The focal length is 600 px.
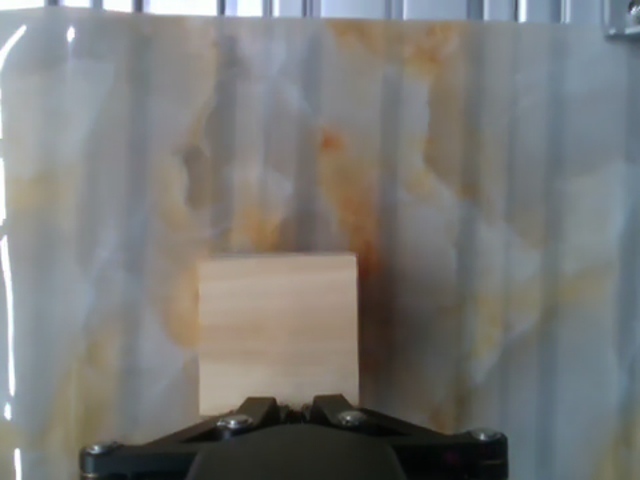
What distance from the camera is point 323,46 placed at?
11.14 inches

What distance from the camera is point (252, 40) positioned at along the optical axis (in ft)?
0.92

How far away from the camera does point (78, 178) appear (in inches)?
10.79

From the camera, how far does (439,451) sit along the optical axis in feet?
0.39

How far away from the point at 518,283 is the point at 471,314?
0.03m

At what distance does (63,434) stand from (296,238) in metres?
0.14

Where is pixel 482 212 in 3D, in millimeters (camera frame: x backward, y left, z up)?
(-291, -78, 13)

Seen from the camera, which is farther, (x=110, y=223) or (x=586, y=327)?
(x=586, y=327)

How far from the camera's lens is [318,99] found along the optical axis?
28.3 cm

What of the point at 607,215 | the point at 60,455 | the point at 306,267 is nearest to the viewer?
the point at 306,267

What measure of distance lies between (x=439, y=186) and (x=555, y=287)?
0.07 metres

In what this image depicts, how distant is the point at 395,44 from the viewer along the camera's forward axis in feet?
0.94

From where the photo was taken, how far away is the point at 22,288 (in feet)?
0.90

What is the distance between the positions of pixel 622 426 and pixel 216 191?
22.6 cm

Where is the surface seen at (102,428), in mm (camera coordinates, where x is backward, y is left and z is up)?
(-277, 100, -87)

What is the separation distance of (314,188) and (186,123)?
0.07 m

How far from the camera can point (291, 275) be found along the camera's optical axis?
0.20 m

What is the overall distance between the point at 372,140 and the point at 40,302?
0.17 meters

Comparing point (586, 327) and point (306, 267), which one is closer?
point (306, 267)

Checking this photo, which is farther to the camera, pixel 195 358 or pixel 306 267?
pixel 195 358

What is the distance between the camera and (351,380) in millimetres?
188

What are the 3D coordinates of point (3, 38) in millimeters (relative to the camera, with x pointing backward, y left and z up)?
(-270, 143, 91)

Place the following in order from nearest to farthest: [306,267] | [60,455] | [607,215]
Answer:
[306,267] → [60,455] → [607,215]
